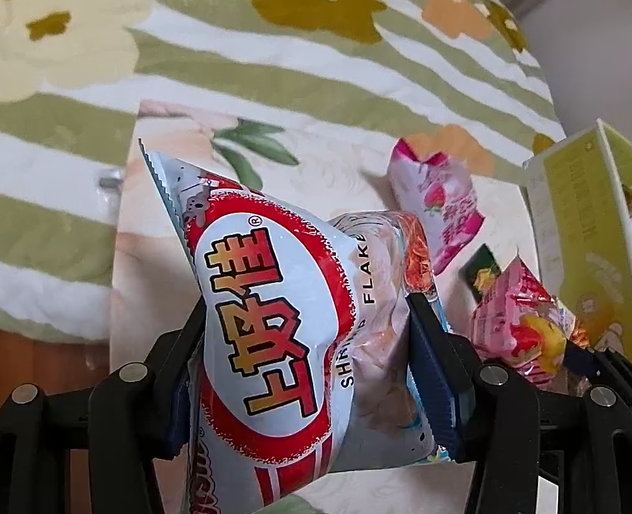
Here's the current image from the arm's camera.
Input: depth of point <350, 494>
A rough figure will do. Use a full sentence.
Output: Point <350, 494> appears at a camera distance of 22 centimetres.
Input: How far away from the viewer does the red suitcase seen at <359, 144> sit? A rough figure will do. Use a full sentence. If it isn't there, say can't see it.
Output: can't see it
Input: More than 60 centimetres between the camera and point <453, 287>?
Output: No.
